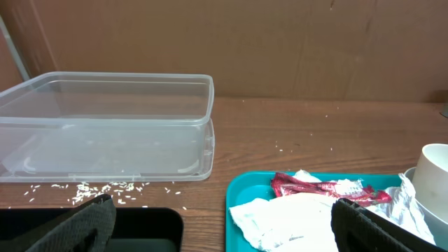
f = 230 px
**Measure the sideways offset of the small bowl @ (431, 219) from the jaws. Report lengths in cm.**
Right by 22.2 cm.

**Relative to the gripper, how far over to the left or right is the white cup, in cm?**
Right by 22.7 cm.

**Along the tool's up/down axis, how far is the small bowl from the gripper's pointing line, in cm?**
Down by 12.3 cm.

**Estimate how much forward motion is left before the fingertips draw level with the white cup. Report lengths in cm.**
12.8 cm.

